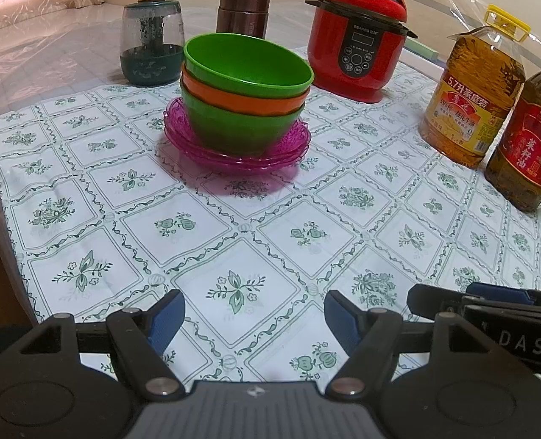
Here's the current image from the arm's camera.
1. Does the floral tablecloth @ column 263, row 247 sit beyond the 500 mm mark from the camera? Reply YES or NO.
NO
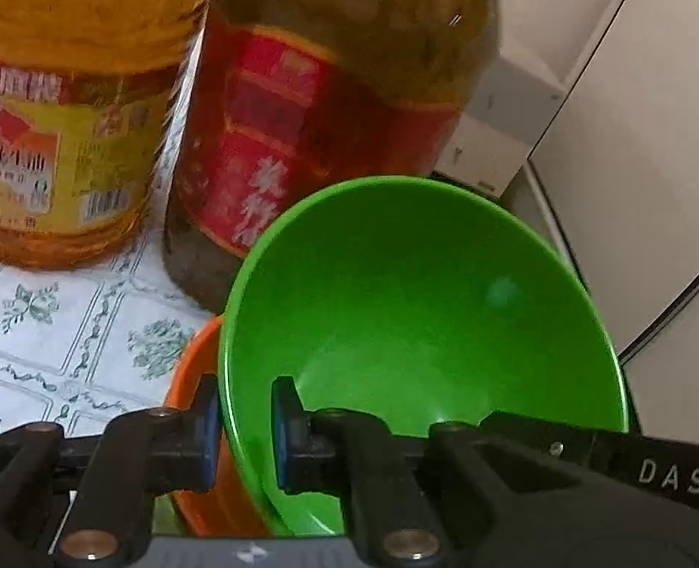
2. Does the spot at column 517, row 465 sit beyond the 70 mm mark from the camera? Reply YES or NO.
YES
